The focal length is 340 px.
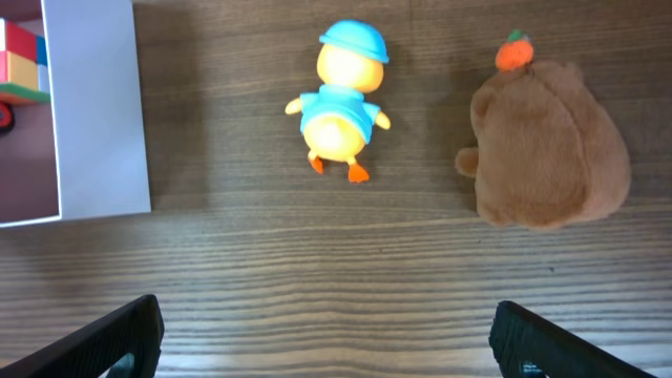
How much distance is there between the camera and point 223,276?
0.29 metres

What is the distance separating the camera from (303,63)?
0.29 meters

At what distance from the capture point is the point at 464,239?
0.901ft

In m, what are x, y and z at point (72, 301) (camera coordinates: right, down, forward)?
(-0.235, 0.103, 0.305)

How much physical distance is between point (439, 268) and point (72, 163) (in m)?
0.28

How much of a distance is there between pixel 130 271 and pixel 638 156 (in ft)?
1.42

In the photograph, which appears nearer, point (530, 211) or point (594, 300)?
point (530, 211)

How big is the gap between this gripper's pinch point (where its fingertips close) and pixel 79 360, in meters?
0.06

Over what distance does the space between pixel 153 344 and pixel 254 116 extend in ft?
0.75

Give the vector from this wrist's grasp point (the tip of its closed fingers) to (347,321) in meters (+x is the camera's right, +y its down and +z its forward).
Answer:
(0.012, 0.076, 0.188)

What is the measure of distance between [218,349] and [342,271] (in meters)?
0.13

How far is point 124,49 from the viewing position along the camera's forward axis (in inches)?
11.20

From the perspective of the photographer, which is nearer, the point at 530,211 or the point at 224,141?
the point at 530,211

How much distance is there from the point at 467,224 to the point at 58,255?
362 millimetres

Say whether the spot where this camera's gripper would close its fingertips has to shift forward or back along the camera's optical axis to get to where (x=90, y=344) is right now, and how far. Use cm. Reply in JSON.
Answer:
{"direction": "back", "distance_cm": 2.8}

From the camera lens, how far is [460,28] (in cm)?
27.7

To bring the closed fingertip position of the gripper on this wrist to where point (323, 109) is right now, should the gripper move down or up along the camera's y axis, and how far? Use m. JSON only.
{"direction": "up", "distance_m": 0.090}

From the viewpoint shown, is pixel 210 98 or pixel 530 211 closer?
pixel 530 211

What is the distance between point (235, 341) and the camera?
29.1 centimetres

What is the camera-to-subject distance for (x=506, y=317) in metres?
0.09

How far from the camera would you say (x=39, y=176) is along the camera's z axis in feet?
1.01

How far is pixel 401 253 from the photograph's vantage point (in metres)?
0.28

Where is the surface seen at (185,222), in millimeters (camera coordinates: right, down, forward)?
(-129, 30, 296)

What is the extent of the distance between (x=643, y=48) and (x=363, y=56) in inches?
8.76

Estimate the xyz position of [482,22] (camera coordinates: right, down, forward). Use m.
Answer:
(0.122, -0.135, 0.276)
